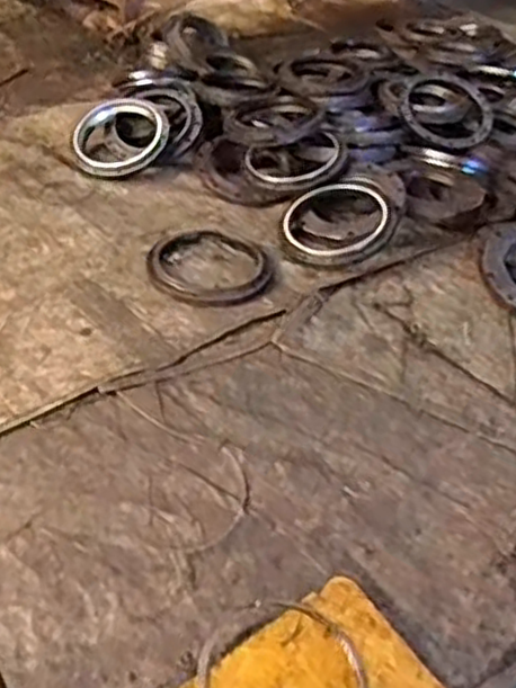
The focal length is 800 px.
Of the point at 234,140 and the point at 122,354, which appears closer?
the point at 122,354

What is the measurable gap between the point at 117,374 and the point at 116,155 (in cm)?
56.8

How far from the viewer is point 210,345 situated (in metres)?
1.25

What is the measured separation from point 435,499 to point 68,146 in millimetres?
978

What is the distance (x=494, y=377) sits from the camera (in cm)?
128.2

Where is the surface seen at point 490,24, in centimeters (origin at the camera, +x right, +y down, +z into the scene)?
(53.8, -74.4, 183.2)

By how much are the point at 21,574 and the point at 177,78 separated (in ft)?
3.51

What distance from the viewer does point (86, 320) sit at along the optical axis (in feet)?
4.11

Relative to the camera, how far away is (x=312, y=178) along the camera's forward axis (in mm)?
1462

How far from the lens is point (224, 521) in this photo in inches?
40.93

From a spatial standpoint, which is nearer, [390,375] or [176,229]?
[390,375]

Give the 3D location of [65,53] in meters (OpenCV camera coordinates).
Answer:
(-0.467, -0.708, 1.870)

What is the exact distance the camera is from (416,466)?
45.27 inches

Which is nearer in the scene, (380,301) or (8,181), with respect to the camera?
(380,301)

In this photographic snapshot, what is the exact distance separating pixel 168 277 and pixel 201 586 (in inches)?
21.73

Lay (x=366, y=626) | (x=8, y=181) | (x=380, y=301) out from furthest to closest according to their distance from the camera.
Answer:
1. (x=8, y=181)
2. (x=380, y=301)
3. (x=366, y=626)

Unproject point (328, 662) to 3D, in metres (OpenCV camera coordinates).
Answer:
(0.075, 0.345, 0.922)

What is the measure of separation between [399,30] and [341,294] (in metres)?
0.81

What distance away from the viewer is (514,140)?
1.62 meters

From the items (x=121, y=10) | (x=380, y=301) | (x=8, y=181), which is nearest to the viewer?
(x=380, y=301)

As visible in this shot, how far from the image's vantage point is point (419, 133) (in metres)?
1.56

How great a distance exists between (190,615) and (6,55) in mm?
1436

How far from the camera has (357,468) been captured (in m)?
1.13
